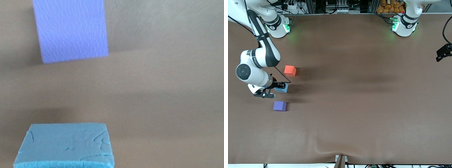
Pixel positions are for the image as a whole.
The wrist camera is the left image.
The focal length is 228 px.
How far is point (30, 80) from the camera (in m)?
0.259
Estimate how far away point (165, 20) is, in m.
0.236
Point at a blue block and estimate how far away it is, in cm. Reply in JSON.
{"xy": [64, 161], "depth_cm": 12.3}
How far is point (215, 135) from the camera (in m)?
0.270
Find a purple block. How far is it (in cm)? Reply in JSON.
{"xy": [69, 22], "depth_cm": 18.1}
